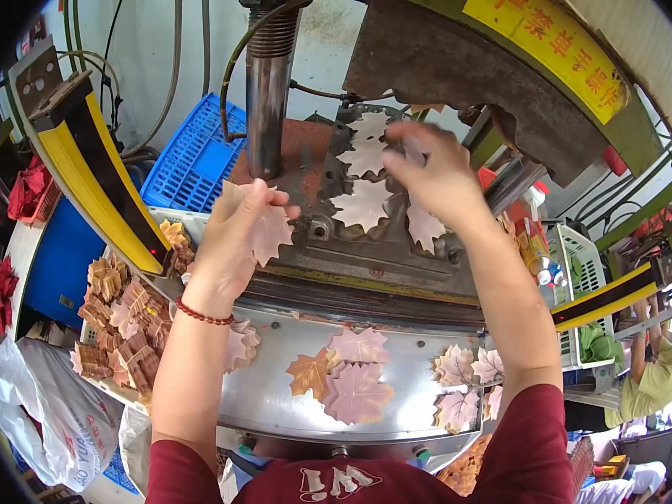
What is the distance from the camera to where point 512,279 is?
0.658ft

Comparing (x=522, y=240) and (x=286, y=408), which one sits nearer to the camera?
(x=286, y=408)

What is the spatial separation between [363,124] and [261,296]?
32.3 cm

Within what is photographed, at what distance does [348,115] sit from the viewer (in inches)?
15.88

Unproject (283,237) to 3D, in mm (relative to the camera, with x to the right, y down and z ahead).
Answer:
(-57, -15, 276)

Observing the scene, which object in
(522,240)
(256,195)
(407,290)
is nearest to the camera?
(256,195)

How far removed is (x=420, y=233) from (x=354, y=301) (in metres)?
0.142

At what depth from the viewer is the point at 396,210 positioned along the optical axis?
0.292 metres

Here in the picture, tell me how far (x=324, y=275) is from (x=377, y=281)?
7.2cm

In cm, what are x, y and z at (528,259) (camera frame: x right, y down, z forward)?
(42.1, 1.4, 45.4)

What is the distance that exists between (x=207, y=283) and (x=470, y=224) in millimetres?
241

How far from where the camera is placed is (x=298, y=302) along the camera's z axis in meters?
0.366

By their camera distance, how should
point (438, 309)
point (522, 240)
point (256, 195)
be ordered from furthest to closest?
1. point (522, 240)
2. point (438, 309)
3. point (256, 195)

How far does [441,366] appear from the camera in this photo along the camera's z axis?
0.395m

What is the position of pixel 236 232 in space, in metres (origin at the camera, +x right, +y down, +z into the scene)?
(-0.089, -0.018, 0.219)

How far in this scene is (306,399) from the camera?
0.347 m

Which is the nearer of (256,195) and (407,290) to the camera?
(256,195)

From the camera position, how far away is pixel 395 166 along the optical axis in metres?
0.243

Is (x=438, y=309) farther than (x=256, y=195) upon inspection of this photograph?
Yes

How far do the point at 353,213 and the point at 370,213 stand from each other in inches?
0.81

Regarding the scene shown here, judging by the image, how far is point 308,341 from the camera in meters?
0.391

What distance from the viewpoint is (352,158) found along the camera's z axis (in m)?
0.357

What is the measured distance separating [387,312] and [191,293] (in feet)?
0.917
